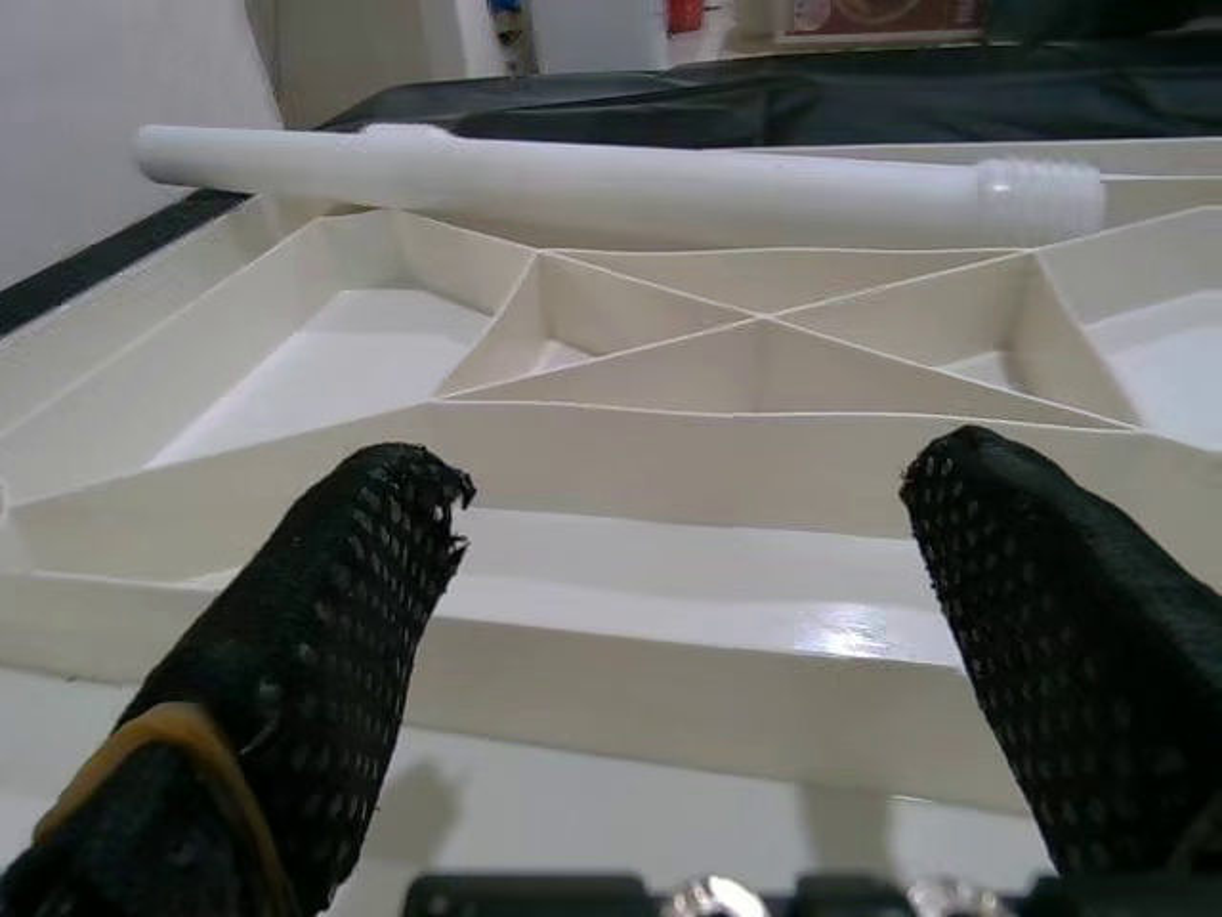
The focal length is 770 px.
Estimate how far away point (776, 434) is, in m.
0.184
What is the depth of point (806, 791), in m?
0.142
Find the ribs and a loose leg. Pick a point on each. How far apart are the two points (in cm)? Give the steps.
Ribs: at (764, 365), depth ≈ 22.7 cm
Loose leg: at (611, 182), depth ≈ 30.0 cm
Difference in the image plane ≈ 9.2 cm
Depth difference = 30.0 - 22.7 = 7.3 cm
Total distance = √(difference in the image plane² + depth difference²) = √(9.2² + 7.3²) = 11.7 cm
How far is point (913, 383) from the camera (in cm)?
20.2
